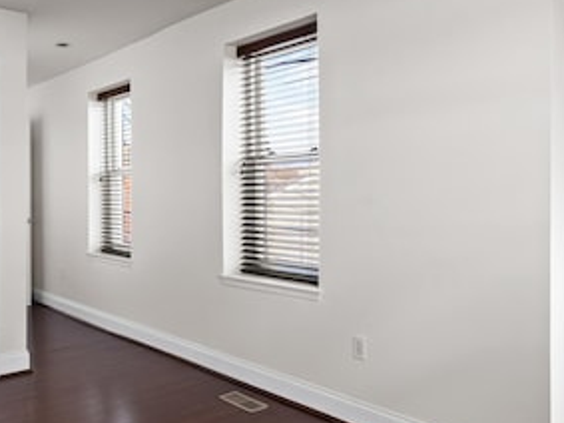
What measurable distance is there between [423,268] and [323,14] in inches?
59.2

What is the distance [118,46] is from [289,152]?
215 cm

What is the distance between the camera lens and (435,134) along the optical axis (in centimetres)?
277

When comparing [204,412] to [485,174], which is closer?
[485,174]

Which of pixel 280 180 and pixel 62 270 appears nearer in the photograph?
pixel 280 180

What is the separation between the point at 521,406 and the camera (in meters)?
2.52

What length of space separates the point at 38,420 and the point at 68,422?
0.58ft

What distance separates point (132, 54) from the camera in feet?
15.5

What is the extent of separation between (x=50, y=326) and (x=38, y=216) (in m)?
1.58

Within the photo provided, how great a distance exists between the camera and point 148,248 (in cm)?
454

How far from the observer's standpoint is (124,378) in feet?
12.4

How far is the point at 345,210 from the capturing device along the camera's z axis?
3.17 meters

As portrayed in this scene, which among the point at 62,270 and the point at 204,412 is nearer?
the point at 204,412

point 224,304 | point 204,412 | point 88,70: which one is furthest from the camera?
point 88,70

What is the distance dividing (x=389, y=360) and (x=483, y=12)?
1684 mm

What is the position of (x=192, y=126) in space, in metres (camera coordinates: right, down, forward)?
(-0.67, -0.62, 4.11)

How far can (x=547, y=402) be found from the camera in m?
2.45

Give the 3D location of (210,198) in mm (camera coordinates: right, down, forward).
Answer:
(-519, -91, 3981)

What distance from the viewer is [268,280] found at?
3.67m

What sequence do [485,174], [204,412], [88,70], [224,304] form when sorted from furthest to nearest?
[88,70] → [224,304] → [204,412] → [485,174]

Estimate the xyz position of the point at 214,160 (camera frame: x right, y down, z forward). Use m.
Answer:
(-0.49, -0.35, 3.94)

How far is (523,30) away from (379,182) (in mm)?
929

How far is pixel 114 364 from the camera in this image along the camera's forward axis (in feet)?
13.3
